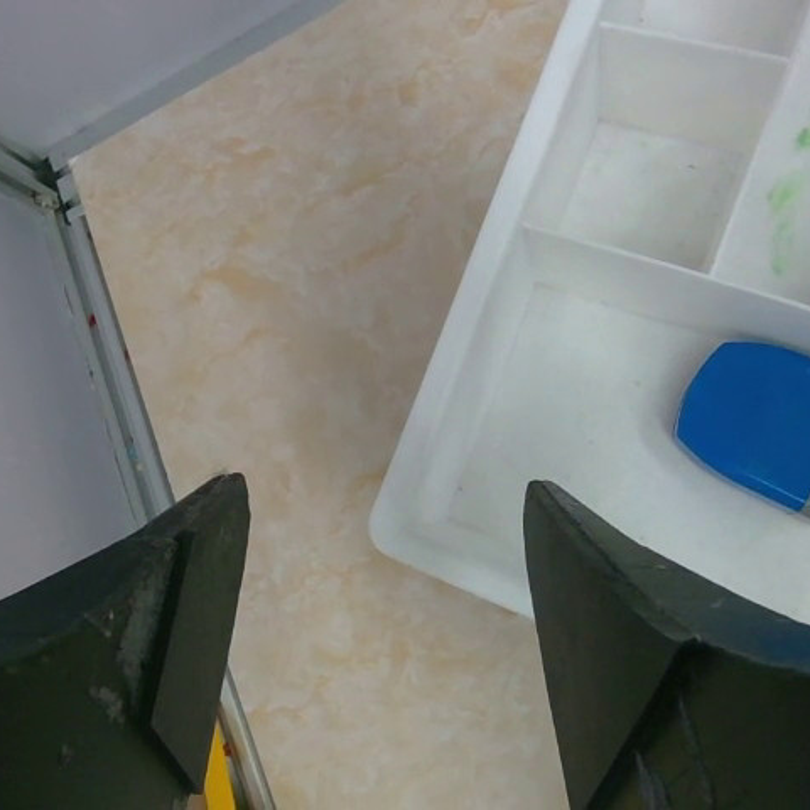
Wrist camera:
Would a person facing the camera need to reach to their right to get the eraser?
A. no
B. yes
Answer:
A
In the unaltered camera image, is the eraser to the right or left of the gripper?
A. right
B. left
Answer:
A
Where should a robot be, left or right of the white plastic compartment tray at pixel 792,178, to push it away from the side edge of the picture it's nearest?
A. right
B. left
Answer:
A
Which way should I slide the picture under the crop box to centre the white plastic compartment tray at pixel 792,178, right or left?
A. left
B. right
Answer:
A
